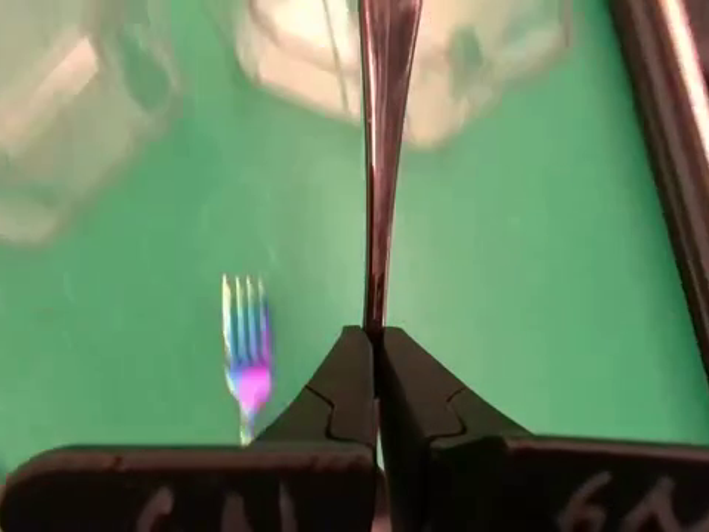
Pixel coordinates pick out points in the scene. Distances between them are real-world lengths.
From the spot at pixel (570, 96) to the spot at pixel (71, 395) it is 348mm.
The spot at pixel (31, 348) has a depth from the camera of 256mm.
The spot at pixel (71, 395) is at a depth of 256mm.
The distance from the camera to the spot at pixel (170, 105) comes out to 285mm.
